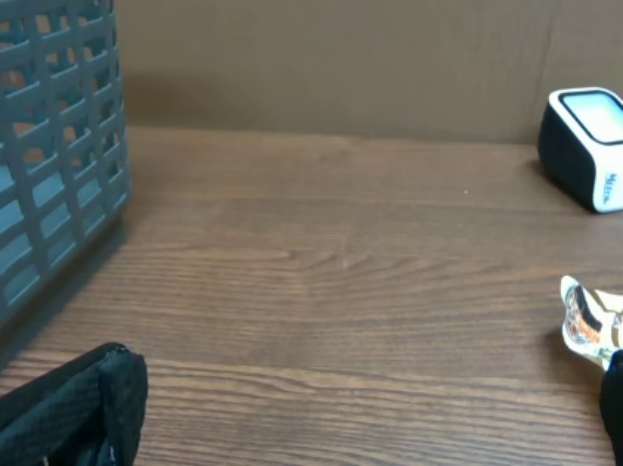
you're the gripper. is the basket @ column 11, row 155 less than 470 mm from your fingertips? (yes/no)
Yes.
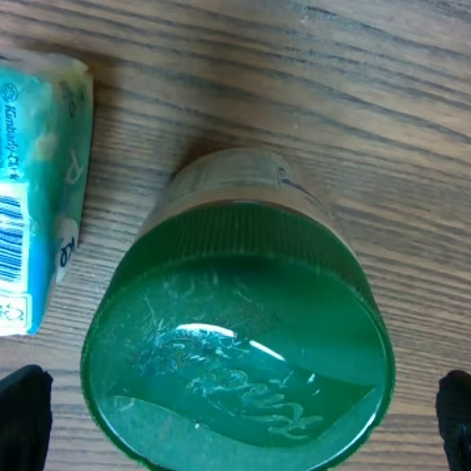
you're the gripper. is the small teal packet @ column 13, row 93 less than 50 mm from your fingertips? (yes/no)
No.
